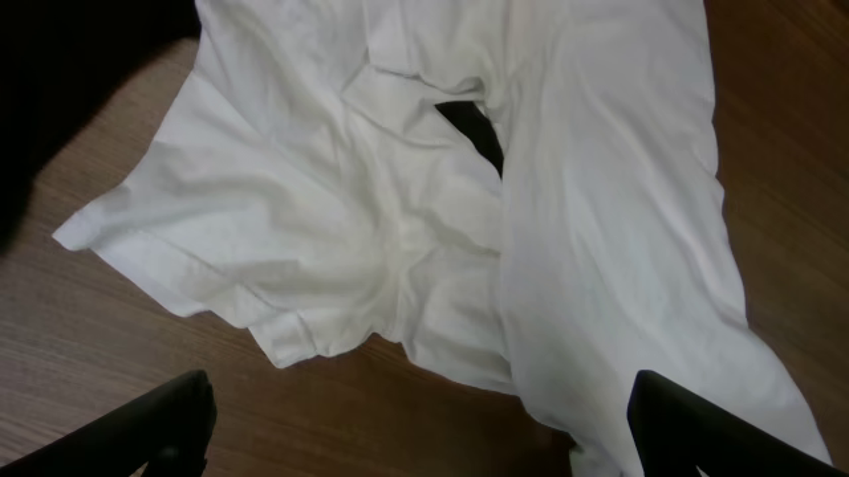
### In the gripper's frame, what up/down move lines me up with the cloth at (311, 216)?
down by 0.032 meters

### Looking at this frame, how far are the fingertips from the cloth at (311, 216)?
0.189 meters

